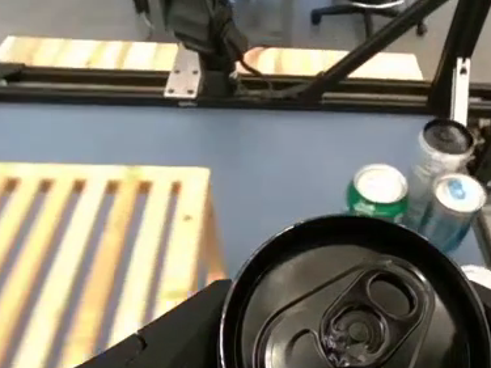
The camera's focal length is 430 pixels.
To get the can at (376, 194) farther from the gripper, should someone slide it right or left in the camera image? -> right
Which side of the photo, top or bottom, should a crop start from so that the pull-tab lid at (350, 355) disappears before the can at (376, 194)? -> bottom
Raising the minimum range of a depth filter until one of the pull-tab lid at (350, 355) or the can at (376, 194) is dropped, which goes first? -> the pull-tab lid
